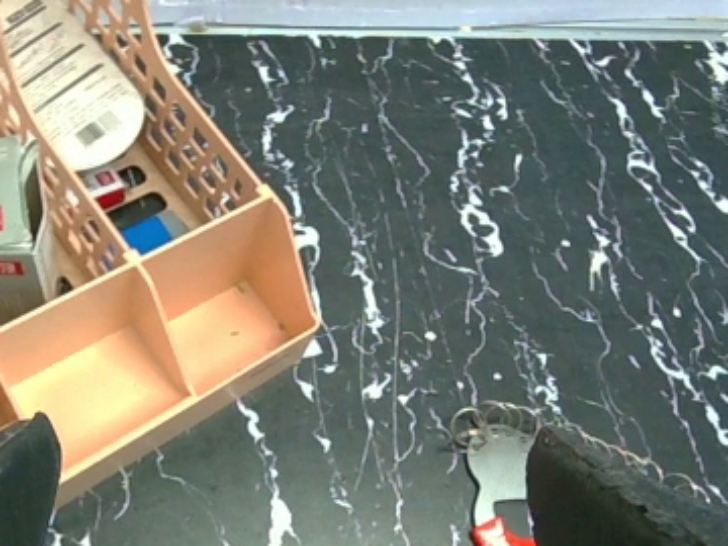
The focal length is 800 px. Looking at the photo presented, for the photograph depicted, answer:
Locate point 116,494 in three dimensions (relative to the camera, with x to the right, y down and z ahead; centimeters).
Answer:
(-13.0, 11.6, 39.9)

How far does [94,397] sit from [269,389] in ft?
0.336

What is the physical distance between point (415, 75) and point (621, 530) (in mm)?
545

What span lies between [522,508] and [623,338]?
0.149 m

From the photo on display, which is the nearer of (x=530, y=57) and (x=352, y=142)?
(x=352, y=142)

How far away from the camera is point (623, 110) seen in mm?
662

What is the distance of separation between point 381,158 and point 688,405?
0.263m

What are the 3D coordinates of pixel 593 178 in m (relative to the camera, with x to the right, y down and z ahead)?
(0.170, -0.069, 0.614)

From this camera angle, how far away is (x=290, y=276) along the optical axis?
1.430 feet

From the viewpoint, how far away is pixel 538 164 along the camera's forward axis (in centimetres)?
60.6

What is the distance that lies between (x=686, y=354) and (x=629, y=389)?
0.188ft

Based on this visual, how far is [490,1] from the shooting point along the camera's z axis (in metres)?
0.671

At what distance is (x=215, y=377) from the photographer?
0.445 metres

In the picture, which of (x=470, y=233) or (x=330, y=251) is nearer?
(x=330, y=251)

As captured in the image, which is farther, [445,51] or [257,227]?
[445,51]

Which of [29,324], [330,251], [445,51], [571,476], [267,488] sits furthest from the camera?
[445,51]

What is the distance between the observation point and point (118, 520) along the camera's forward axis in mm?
392

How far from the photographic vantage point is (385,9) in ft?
2.093

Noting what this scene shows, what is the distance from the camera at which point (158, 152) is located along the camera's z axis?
48.8 cm

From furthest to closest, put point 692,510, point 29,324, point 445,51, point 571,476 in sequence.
point 445,51, point 29,324, point 571,476, point 692,510

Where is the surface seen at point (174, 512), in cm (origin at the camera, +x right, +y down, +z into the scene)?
(-9.9, 12.6, 40.2)

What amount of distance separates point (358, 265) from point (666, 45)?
1.266 feet

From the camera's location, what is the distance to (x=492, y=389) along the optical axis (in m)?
0.496
